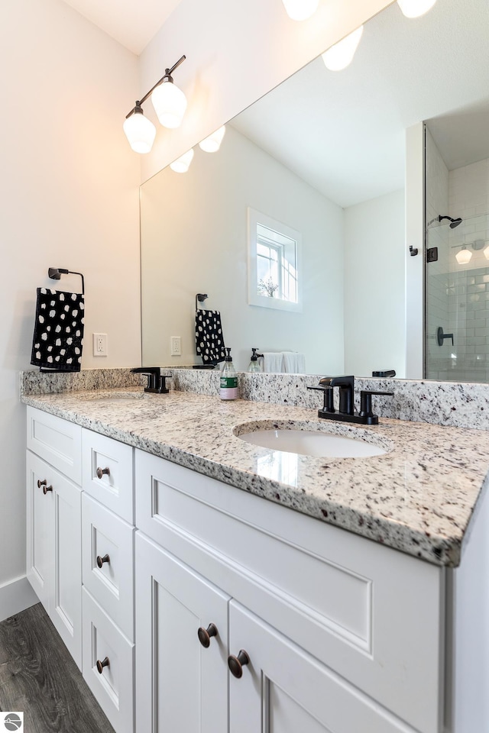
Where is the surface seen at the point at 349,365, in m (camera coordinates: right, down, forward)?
(0.32, 0.00, 1.07)

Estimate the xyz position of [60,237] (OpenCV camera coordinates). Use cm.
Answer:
(-85, -60, 159)

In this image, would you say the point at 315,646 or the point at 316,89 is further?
the point at 316,89

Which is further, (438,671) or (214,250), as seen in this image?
(214,250)

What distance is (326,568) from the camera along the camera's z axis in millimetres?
436

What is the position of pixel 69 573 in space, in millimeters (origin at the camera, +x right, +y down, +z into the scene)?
(-561, 666, 1109)

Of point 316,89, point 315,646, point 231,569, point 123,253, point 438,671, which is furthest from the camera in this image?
point 123,253

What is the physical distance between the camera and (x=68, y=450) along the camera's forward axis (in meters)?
1.12

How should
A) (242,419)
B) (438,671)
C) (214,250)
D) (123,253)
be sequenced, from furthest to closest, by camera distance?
1. (123,253)
2. (214,250)
3. (242,419)
4. (438,671)

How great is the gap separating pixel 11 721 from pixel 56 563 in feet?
1.30

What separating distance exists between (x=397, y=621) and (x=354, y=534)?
0.09 meters

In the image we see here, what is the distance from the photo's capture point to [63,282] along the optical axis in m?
1.61

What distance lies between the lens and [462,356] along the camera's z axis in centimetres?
85

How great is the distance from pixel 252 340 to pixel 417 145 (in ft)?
2.62

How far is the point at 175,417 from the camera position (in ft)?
3.25

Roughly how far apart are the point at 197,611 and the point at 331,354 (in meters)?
0.77

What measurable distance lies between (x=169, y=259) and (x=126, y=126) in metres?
0.66

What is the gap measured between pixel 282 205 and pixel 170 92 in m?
0.84

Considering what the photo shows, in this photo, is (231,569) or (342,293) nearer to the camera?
(231,569)

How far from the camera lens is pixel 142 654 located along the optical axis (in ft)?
2.50

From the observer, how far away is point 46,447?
50.8 inches

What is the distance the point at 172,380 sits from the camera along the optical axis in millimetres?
1771

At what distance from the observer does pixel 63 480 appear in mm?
1149
